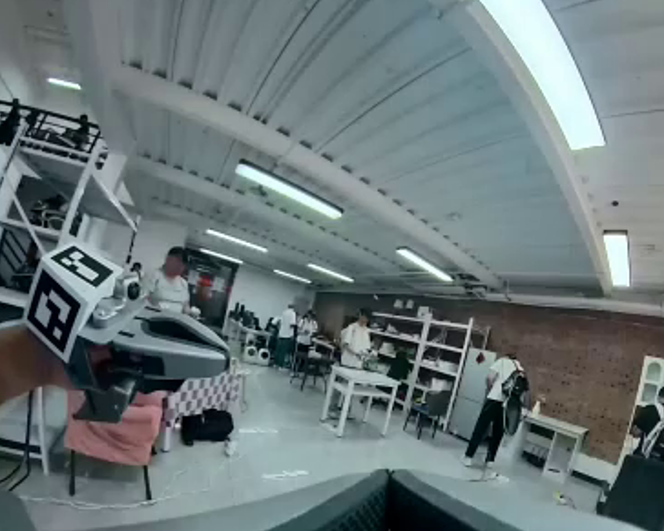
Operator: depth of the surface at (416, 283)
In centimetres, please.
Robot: 680.5 cm.
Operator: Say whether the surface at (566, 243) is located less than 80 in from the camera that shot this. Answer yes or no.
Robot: No.
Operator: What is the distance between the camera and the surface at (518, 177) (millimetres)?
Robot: 2409 mm.
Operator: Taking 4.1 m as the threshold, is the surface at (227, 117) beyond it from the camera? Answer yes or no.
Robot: No.
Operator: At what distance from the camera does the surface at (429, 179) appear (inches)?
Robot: 121.9 in.
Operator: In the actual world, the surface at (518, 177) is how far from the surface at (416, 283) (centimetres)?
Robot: 462.5 cm.
